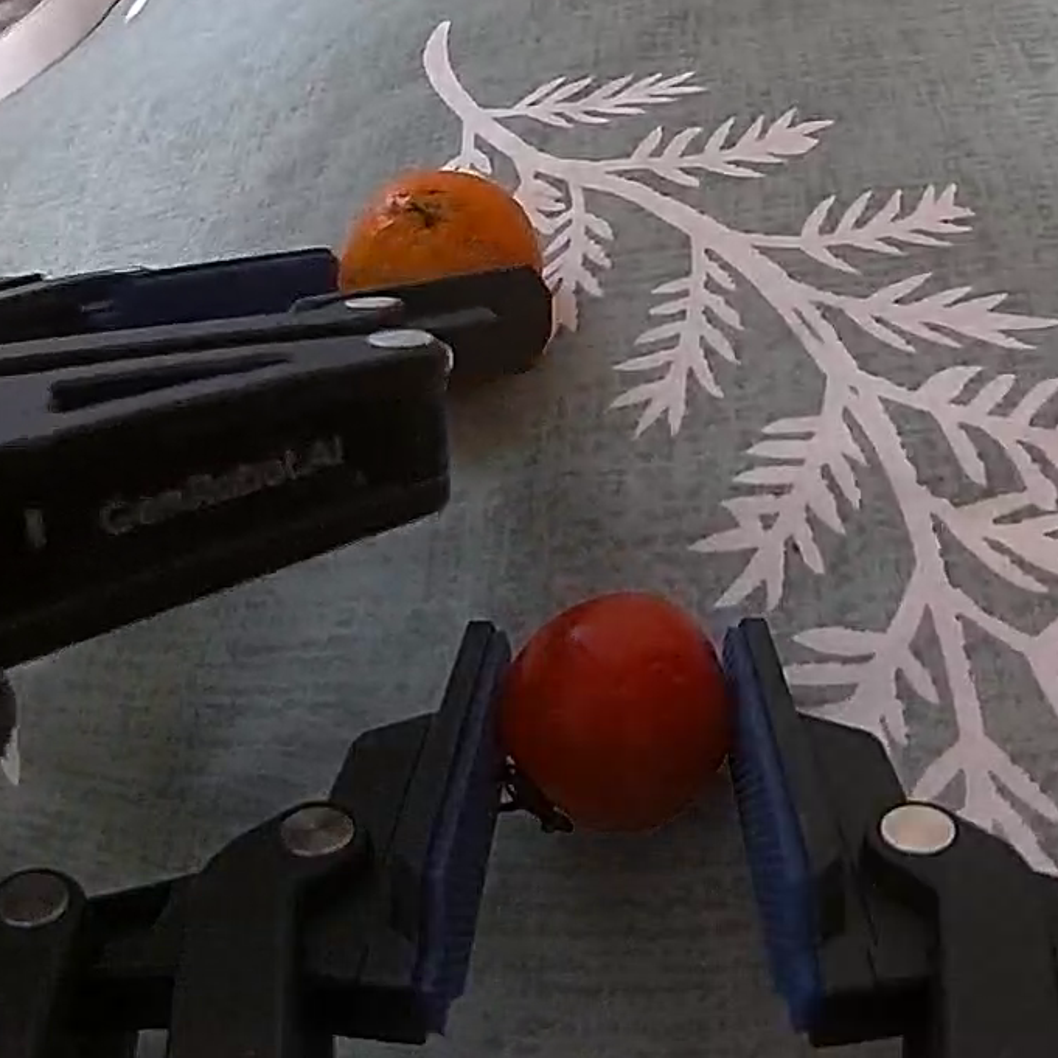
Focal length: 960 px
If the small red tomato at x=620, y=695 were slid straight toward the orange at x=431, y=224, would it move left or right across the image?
Left

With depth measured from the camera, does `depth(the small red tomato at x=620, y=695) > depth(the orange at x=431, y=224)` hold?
No

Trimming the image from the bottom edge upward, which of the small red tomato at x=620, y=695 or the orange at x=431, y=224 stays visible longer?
The orange

